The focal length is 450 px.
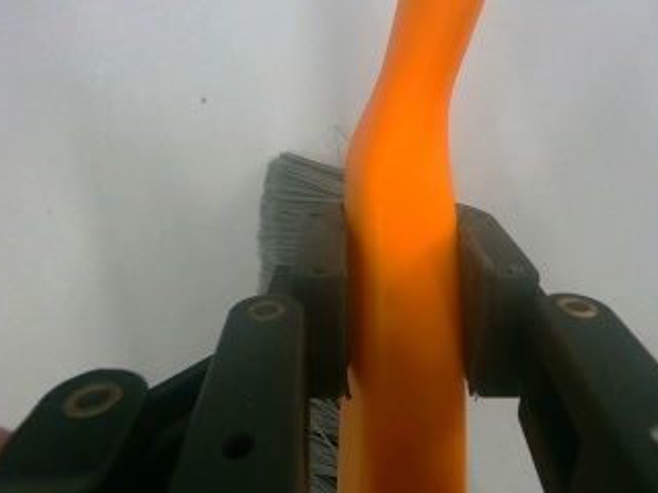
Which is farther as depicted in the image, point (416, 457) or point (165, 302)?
point (165, 302)

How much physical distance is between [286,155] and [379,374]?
89 millimetres

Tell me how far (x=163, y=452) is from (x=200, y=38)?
14.2 cm

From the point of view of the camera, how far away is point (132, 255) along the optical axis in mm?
147

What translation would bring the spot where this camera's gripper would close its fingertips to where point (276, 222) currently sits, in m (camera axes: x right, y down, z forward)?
(-0.034, -0.016, 0.035)

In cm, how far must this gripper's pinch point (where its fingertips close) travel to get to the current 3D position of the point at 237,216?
6.2

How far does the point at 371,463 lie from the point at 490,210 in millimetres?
92

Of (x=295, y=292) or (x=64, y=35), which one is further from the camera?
(x=64, y=35)

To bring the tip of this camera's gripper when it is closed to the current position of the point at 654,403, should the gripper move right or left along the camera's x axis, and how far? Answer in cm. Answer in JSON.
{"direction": "right", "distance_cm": 2.2}

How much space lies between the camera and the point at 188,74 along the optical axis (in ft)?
0.515

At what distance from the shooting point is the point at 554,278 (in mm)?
139

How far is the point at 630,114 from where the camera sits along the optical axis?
0.147m

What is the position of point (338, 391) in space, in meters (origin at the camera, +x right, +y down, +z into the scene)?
(0.002, 0.026, 0.079)

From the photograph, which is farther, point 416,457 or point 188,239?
point 188,239

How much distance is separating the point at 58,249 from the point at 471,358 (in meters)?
0.133

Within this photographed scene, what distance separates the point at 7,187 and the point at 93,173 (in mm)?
28

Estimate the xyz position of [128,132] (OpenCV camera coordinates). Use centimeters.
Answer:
(-6.7, -3.8, 15.4)

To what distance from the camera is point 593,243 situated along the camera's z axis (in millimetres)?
141

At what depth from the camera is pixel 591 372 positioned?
5.6 centimetres

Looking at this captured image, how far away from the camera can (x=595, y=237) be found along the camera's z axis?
0.462 ft

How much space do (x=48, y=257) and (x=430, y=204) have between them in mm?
127

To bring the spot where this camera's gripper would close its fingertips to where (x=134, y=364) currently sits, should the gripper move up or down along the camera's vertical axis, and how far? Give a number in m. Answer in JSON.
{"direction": "down", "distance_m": 0.028}

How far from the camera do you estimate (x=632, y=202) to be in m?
0.142

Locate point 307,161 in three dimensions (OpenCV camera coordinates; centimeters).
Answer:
(-0.7, -2.8, 15.0)

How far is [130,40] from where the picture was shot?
160mm
